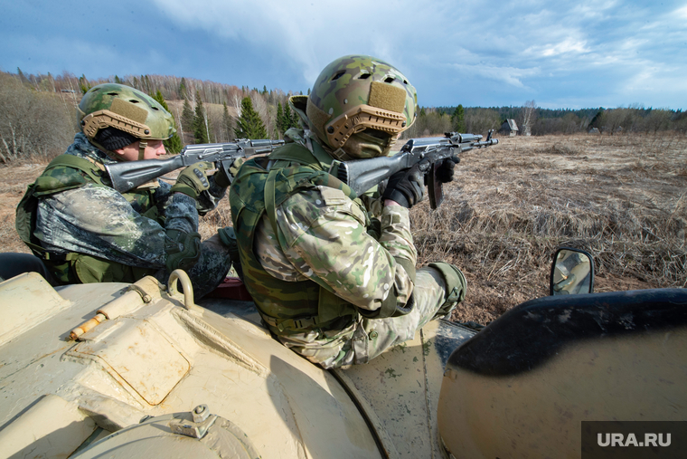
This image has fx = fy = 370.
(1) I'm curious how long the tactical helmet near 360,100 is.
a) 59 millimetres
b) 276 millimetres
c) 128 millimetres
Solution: b
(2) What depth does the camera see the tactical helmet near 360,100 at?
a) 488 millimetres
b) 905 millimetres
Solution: b
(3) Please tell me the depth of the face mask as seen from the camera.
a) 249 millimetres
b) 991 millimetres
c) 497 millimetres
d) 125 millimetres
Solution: b
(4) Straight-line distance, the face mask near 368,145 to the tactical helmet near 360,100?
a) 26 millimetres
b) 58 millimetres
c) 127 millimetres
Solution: c
